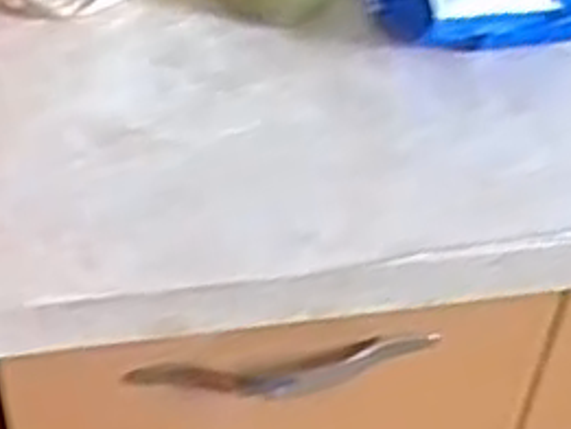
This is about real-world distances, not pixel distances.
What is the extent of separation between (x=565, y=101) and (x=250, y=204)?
8.50 inches

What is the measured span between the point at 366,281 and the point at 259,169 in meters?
0.094

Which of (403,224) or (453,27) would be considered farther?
(453,27)

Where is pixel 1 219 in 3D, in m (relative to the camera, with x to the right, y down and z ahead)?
(-0.164, 0.003, 0.787)

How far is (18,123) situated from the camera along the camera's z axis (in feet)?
2.706

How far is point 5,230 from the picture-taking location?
2.572 feet

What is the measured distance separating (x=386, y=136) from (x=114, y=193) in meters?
0.171

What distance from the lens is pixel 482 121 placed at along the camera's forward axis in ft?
2.814

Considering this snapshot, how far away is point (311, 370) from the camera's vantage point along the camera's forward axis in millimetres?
916

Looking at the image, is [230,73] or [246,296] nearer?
[246,296]

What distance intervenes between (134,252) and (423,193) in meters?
0.174

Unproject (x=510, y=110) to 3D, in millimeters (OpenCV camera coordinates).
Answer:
(142, -65, 859)

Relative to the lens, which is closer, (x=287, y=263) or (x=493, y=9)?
(x=287, y=263)

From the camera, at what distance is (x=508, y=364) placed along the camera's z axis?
124.3cm

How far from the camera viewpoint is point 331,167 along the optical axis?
81.1cm

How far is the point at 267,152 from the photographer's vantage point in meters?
0.813

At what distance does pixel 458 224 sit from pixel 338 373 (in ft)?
0.540

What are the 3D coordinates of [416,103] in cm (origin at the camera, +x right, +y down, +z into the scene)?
(8.3, -7.0, 86.8)

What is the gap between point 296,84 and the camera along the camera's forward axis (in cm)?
88.7

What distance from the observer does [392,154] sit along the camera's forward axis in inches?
32.65

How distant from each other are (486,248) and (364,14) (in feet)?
0.673
